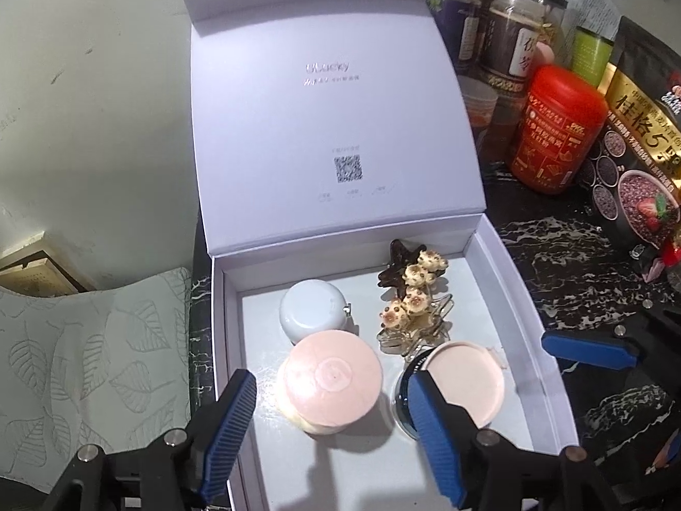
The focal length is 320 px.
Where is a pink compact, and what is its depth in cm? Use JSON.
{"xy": [464, 381], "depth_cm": 18.0}
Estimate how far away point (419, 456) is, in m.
0.203
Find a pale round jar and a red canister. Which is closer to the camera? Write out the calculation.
Pale round jar: at (310, 307), depth ≈ 22.2 cm
Red canister: at (557, 130), depth ≈ 25.3 cm
Comparison: 22.2 < 25.3
Answer: pale round jar
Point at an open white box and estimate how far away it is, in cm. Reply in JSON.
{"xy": [549, 372], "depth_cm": 18.2}
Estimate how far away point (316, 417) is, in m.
0.144
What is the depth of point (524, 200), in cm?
33.0
